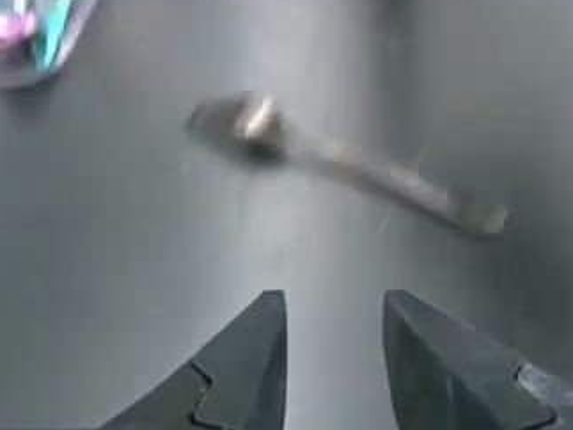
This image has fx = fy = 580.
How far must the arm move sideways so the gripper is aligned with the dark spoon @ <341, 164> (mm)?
19 to the right
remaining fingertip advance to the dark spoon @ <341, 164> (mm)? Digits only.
184
